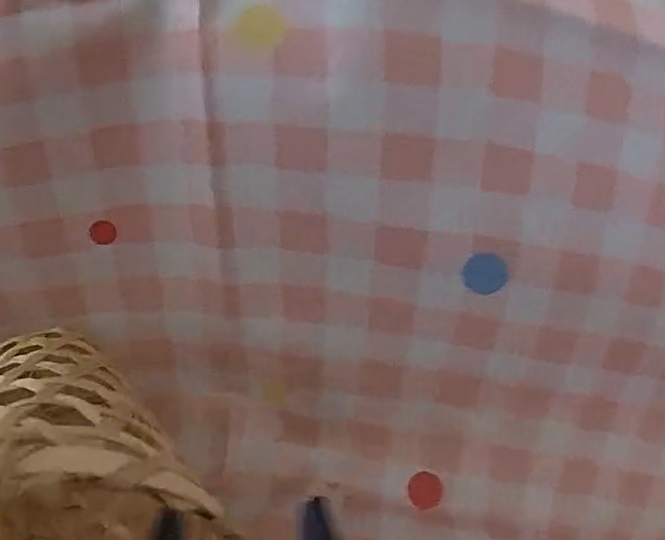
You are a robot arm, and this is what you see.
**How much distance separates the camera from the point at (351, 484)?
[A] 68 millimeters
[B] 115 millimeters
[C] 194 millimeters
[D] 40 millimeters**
C

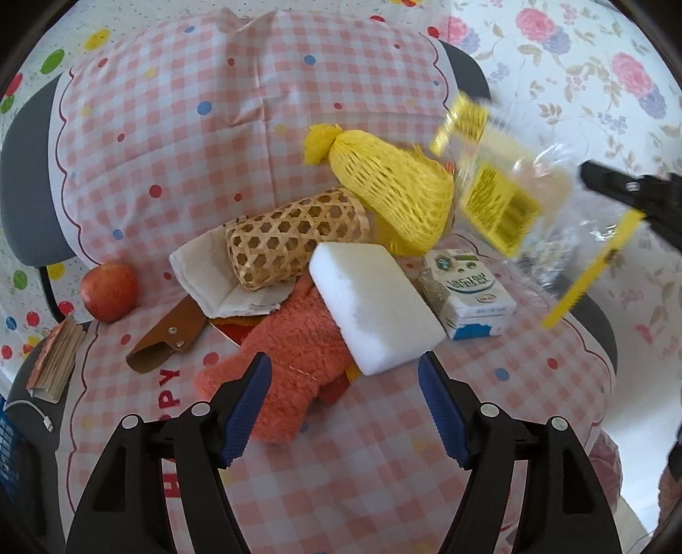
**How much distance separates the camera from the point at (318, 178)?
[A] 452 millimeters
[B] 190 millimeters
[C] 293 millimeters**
C

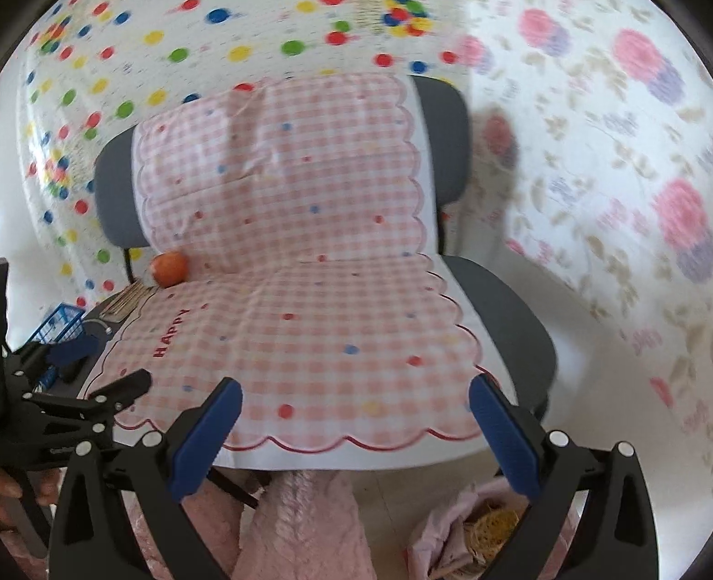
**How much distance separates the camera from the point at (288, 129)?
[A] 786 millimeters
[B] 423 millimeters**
B

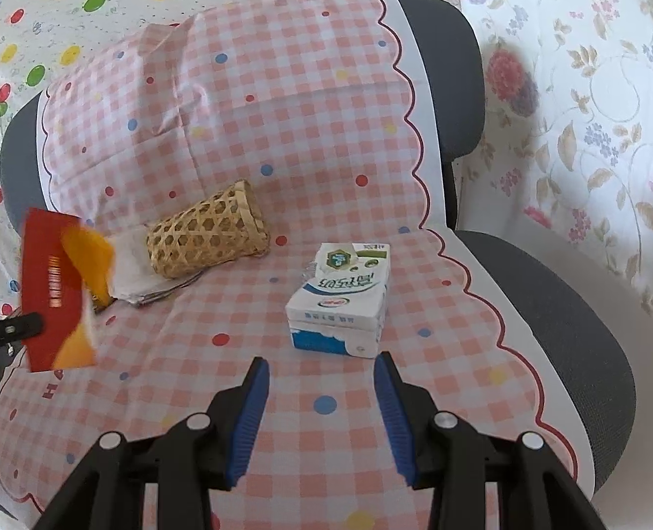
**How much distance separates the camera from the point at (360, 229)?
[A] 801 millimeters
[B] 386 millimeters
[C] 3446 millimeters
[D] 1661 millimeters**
B

